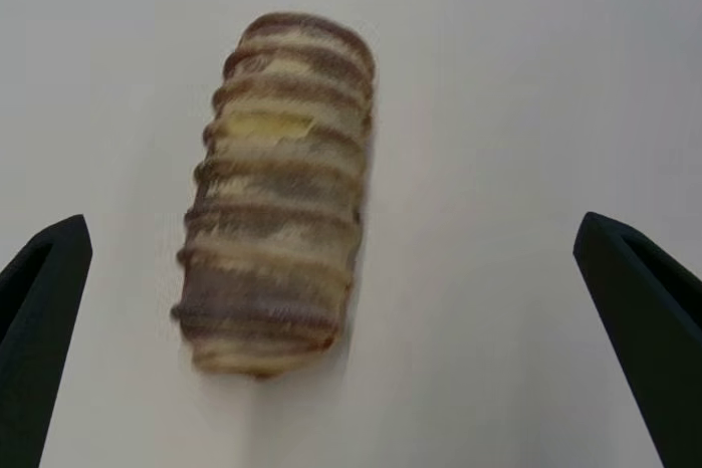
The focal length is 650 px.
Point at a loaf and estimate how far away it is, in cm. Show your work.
Location: (275, 194)
Endpoints: (248, 374), (307, 14)
Size in pixels = sqrt((307 - 248)^2 + (374 - 14)^2) = 365 px
Real size: about 14.4 cm
Depth = focal length * real size / size in pixels = 650 * 14.4 / 365 = 25.6 cm
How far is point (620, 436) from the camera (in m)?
0.25
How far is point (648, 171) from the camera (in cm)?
27.4
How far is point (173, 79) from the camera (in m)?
0.31
